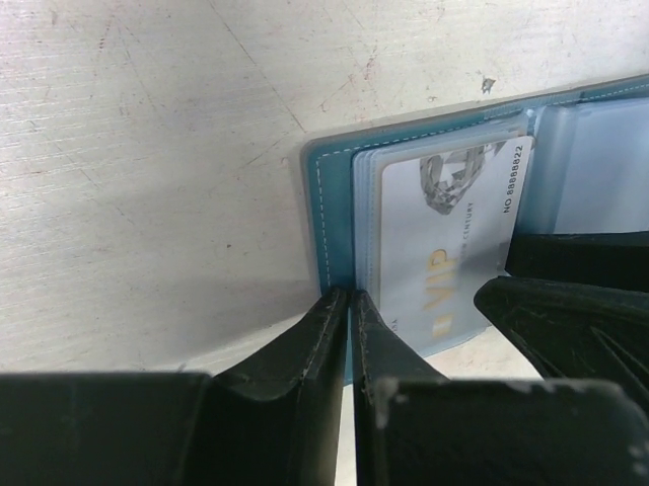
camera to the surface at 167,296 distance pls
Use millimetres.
Roughly 130 mm.

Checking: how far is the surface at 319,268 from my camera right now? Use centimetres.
Roughly 14.3 cm.

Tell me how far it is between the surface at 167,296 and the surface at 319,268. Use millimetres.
Roughly 46 mm.

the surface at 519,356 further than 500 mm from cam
No.

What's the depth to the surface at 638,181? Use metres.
Roughly 0.160 m.

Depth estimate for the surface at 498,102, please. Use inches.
Roughly 5.5 in.

